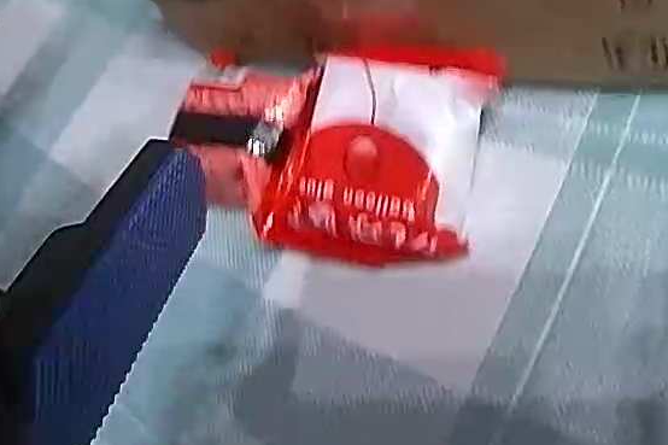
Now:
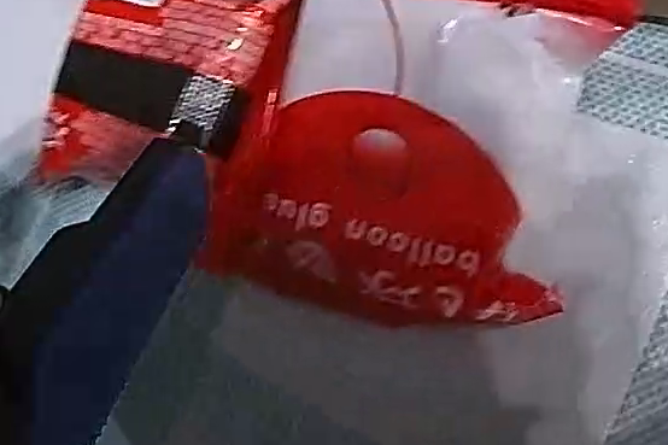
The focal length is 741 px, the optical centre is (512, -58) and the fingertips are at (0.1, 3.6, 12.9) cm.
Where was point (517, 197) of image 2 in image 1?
[436, 176]
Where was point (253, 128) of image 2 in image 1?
[294, 149]
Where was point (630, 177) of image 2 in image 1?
[519, 175]
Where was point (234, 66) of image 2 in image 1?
[283, 116]
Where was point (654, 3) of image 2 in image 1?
[521, 67]
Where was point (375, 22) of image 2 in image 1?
[361, 83]
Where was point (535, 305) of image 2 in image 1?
[450, 241]
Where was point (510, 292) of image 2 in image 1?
[434, 231]
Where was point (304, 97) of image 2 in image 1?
[321, 128]
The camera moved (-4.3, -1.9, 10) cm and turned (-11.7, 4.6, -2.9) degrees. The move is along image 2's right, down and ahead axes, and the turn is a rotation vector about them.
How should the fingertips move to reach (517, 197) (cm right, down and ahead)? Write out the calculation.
Same point in image 1: (436, 176)
Lens distortion: small
With the camera's turn undone = (436, 176) rotated by (11.7, -4.6, 2.9) degrees = (372, 14)
Shift in y = 14 − 197 = -183 px
Pixels from centre = 14 − (-58) = 72 px
Depth = (focal length × move down − pixels from centre × move ahead) / shift = (741 × (-1.9) − 72 × 10) / (-183) = (-1407.9 − 720) / (-183) = -2127.9 / (-183) = 11.6 cm
Right of the camera ≈ 0.1 cm
Down from the camera ≈ 4.2 cm
From the fingertips = (right, down, depth) − fingertips = (0.1, 4.2, 11.6) − (0.1, 3.6, 12.9) = (0.0, 0.6, -1.3) cm
Between the fingers? yes
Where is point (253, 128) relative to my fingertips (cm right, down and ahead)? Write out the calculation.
Same point in image 1: (294, 149)
Lens distortion: large, but it has little effect on this depth
With the camera's turn undone = (294, 149) rotated by (11.7, -4.6, 2.9) degrees = (230, -17)
Shift in y = -17 − 128 = -145 px
Pixels from centre = -17 − (-58) = 41 px
Depth = (focal length × move down − pixels from centre × move ahead) / shift = (741 × (-1.9) − 41 × 10) / (-145) = (-1407.9 − 410) / (-145) = -1817.9 / (-145) = 12.5 cm
Right of the camera ≈ -4.7 cm
Down from the camera ≈ 3.4 cm
From the fingertips = (right, down, depth) − fingertips = (-4.7, 3.4, 12.5) − (0.1, 3.6, 12.9) = (-4.8, -0.2, -0.4) cm
Between the fingers? maybe
